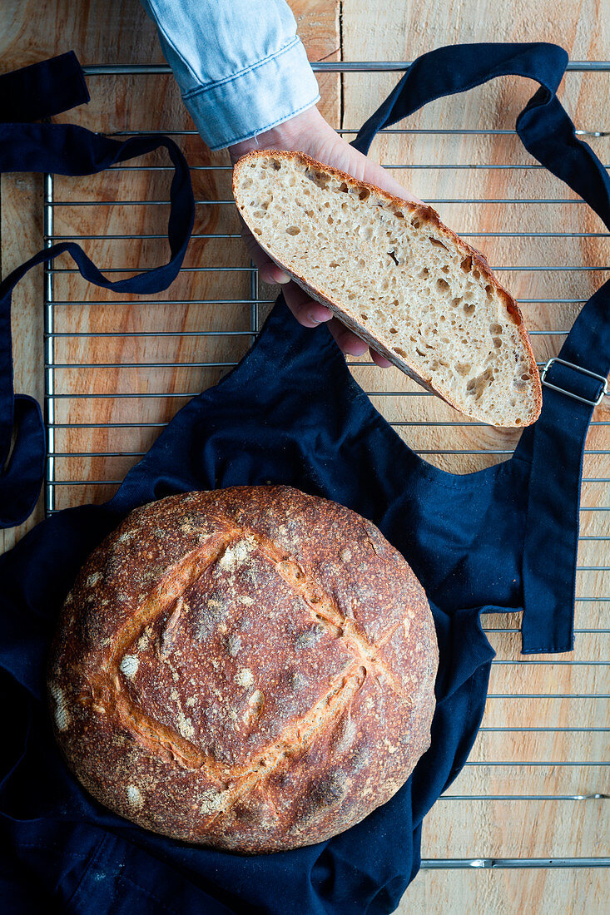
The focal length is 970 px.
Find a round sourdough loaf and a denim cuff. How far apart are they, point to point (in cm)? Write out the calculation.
Round sourdough loaf: at (244, 670), depth ≈ 53.6 cm
Denim cuff: at (254, 98), depth ≈ 57.4 cm
Offset in the image plane ≈ 33.0 cm
Depth offset = 57.4 - 53.6 = 3.8 cm
Straight-line distance = √(offset in the image plane² + depth offset²) = √(33.0² + 3.8²) = 33.2 cm
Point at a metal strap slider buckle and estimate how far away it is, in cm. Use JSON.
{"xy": [583, 373], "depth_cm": 63.1}
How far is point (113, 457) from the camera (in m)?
0.65
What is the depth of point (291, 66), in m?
0.57
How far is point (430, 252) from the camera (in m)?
0.55
